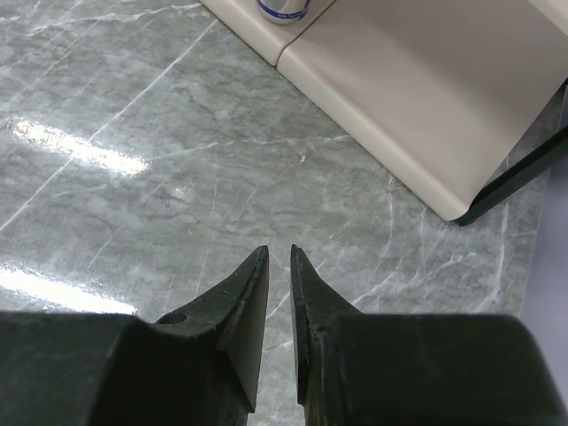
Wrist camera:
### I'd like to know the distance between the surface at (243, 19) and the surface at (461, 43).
8.7 inches

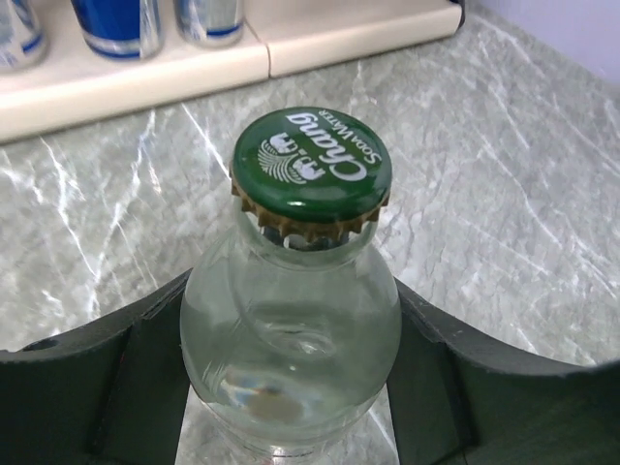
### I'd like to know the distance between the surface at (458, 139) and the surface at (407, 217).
4.3 inches

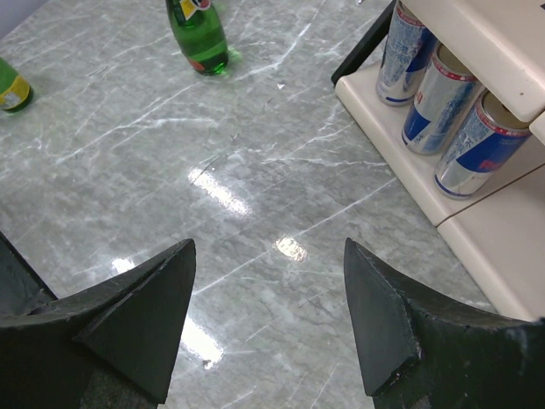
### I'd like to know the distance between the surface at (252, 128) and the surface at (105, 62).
11.7 inches

